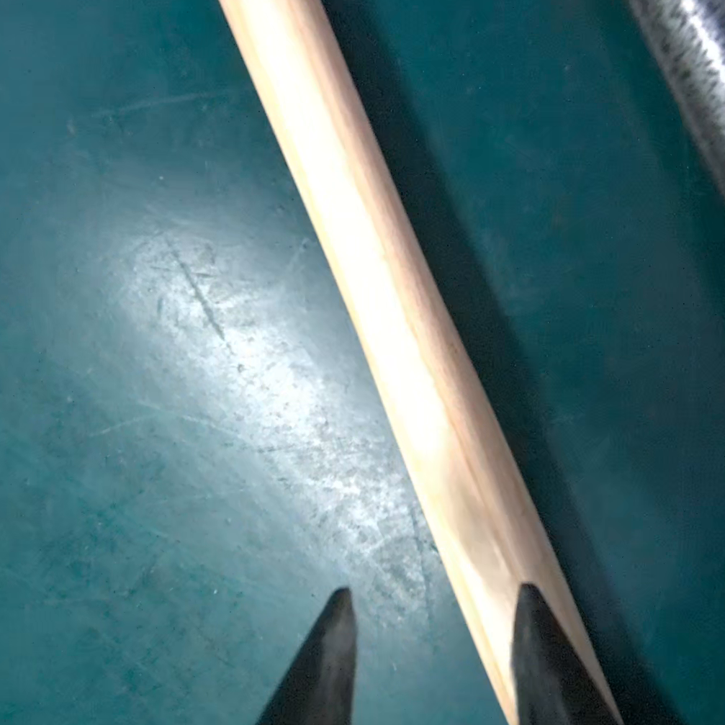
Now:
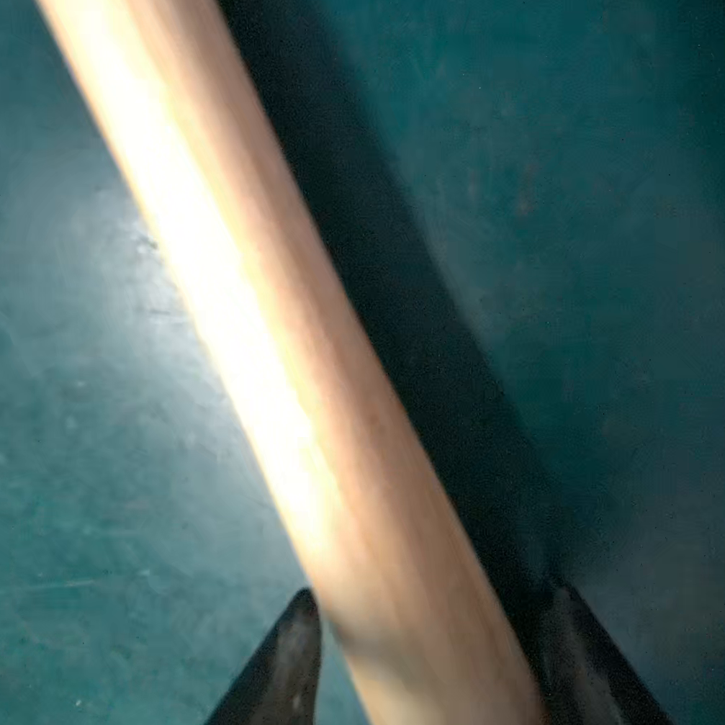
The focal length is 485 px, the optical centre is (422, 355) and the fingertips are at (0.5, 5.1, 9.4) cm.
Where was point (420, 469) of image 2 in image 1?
[476, 383]
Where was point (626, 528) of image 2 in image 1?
[613, 443]
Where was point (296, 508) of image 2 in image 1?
[402, 407]
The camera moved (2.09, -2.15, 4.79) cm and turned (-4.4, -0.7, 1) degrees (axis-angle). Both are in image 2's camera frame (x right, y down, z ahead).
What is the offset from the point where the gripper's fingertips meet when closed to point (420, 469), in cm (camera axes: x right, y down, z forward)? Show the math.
Match in image 1: (476, 383)
Lens distortion: small
Corrected for the turn = (476, 383) rotated by (4.4, 0.7, -1) degrees = (482, 345)
Shift in y = 345 − 469 = -124 px
Pixels from centre = 345 − 355 = -10 px
Depth = (focal length × move down − pixels from centre × move ahead) / shift = (485 × (-2.15) − (-10) × 4.79) / (-124) = (-1042.75 − (-47.9)) / (-124) = -994.85 / (-124) = 8.0 cm
Right of the camera = (x − centre x) × depth / focal length = (420 − 422) × 8.0 / 485 = 0.0 cm
Down from the camera = (y − centre y) × depth / focal length = (469 − 355) × 8.0 / 485 = 1.9 cm
From the fingertips = (right, down, depth) − fingertips = (0.0, 1.9, 8.0) − (0.5, 5.1, 9.4) = (-0.5, -3.2, -1.4) cm
Between the fingers? no
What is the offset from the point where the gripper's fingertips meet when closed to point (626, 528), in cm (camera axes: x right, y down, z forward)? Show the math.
Match in image 1: (613, 443)
Lens distortion: small
Corrected for the turn = (613, 443) rotated by (4.4, 0.7, -1) degrees = (619, 402)
Shift in y = 402 − 528 = -126 px
Pixels from centre = 402 − 355 = 47 px
Depth = (focal length × move down − pixels from centre × move ahead) / shift = (485 × (-2.15) − 47 × 4.79) / (-126) = (-1042.75 − 225.13) / (-126) = -1267.88 / (-126) = 10.1 cm
Right of the camera ≈ 4.2 cm
Down from the camera ≈ 3.3 cm
From the fingertips = (right, down, depth) − fingertips = (4.2, 3.3, 10.1) − (0.5, 5.1, 9.4) = (3.7, -1.8, 0.7) cm
Between the fingers? maybe
